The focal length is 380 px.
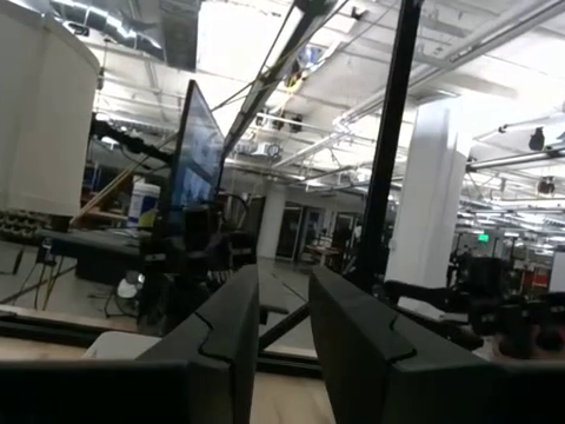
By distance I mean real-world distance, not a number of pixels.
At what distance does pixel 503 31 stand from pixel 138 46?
3.160m

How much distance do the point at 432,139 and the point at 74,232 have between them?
340.5 centimetres

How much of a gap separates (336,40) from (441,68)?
38.29 inches

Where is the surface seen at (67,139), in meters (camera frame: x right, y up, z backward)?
(-0.263, 0.089, -0.444)

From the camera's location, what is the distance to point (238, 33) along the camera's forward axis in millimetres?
3606

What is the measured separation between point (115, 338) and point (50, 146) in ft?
0.952

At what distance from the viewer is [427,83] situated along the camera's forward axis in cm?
371.3

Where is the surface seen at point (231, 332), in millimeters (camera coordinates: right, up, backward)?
(-9, -21, -66)

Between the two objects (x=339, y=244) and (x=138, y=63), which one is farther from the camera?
(x=339, y=244)

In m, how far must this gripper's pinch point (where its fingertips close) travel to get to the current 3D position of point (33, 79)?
0.419

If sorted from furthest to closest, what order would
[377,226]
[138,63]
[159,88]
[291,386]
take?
1. [159,88]
2. [138,63]
3. [377,226]
4. [291,386]

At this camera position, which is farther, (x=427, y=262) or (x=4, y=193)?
(x=427, y=262)

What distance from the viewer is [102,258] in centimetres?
120.4

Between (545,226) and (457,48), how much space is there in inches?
111.15

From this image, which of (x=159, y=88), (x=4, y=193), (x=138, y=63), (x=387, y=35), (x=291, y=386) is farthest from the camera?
(x=159, y=88)

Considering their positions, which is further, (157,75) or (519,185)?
(519,185)

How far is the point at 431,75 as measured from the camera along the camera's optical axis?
349.5cm

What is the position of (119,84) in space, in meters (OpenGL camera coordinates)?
(-2.025, 1.584, -4.567)

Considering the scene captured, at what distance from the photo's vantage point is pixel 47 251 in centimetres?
112.1

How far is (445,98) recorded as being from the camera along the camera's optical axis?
3790mm

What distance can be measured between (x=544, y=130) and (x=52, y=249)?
4264 millimetres

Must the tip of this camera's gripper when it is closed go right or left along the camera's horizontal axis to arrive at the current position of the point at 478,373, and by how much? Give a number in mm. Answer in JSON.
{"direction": "right", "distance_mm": 19}

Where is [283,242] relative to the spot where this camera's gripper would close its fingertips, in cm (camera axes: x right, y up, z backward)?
(-0.6, -36.5, -478.3)

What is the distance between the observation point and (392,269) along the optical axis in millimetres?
3797

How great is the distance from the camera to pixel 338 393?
0.080 meters

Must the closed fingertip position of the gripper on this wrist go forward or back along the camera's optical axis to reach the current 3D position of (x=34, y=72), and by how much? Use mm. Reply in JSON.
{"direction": "forward", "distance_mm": 277}

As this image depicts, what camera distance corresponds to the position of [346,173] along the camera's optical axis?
202.85 inches
